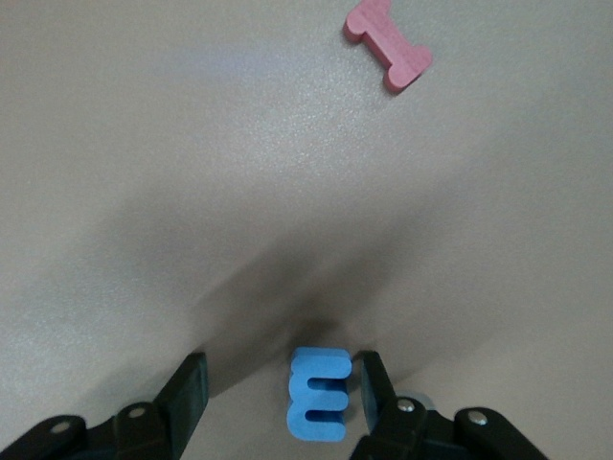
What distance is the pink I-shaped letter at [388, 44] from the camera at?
12.8 cm.
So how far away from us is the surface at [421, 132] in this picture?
14.0 cm.
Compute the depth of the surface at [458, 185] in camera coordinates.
14.3 cm.
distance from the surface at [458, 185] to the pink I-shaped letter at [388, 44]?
5.8 cm.
